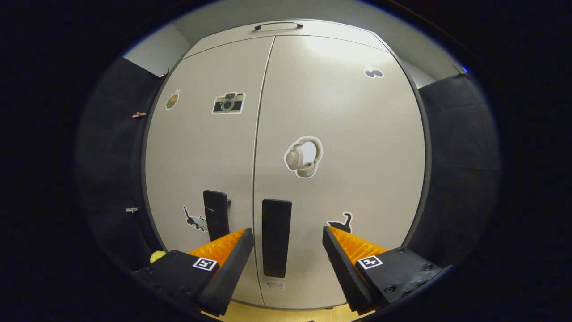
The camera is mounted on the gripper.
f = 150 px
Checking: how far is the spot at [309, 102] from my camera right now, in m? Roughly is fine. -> 0.16 m
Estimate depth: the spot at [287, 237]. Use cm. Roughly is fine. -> 14 cm
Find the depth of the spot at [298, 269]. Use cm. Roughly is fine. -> 16 cm
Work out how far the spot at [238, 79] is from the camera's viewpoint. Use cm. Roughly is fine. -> 16 cm
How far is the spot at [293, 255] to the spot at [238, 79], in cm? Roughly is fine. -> 29 cm
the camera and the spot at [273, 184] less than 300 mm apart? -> yes
